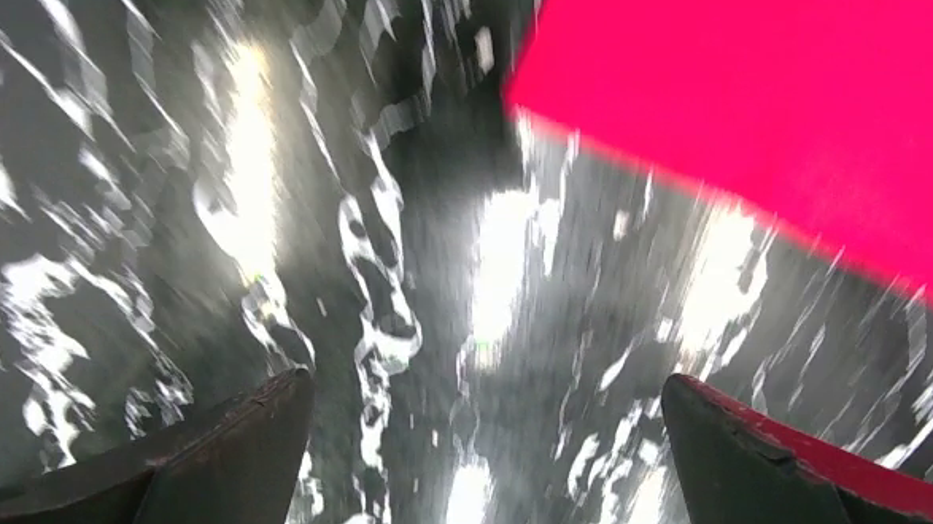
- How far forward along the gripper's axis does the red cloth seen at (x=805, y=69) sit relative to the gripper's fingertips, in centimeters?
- 14.6 centimeters or so.
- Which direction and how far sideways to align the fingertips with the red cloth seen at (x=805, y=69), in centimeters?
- 12.3 centimeters right to line up with the red cloth seen at (x=805, y=69).
